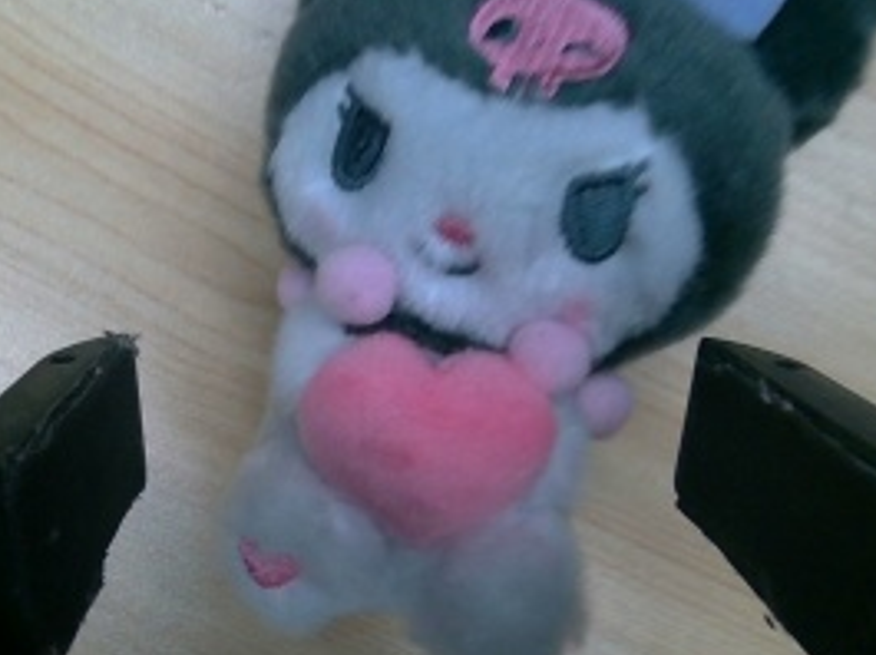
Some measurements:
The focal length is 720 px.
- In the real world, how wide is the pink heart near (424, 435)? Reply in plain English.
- Maybe 2.8 cm.
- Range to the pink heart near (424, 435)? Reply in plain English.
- It's 8.3 cm away.
